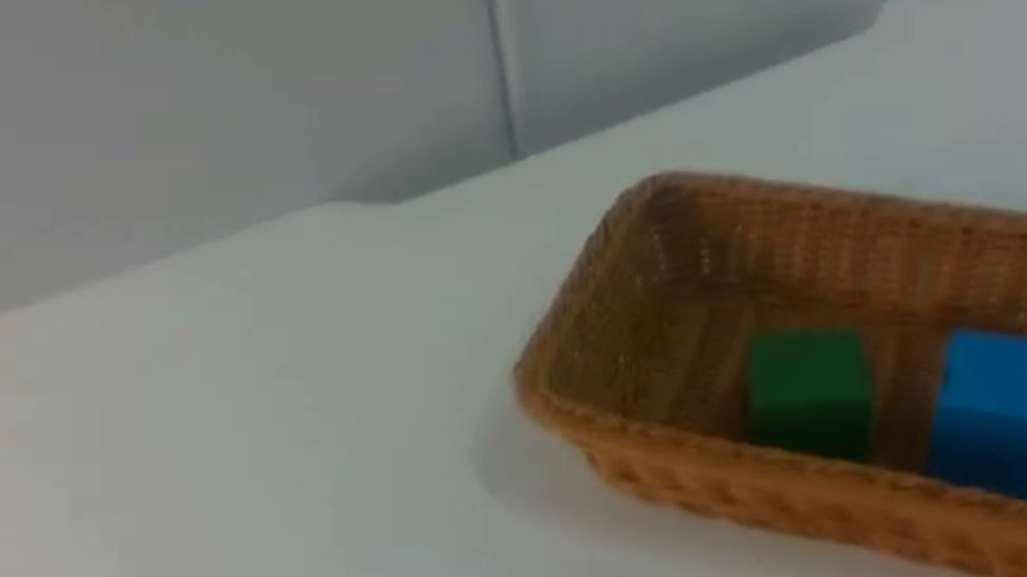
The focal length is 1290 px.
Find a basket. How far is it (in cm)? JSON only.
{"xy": [698, 263], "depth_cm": 67.1}
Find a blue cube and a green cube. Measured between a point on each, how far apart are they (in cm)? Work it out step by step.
Blue cube: at (998, 423), depth ≈ 52.9 cm
Green cube: at (810, 396), depth ≈ 54.0 cm
Offset in the image plane ≈ 7.4 cm
Depth offset = 54.0 - 52.9 = 1.1 cm
Straight-line distance = √(offset in the image plane² + depth offset²) = √(7.4² + 1.1²) = 7.5 cm
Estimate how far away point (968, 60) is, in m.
0.840
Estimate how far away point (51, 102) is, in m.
0.685
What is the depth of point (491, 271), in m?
0.732
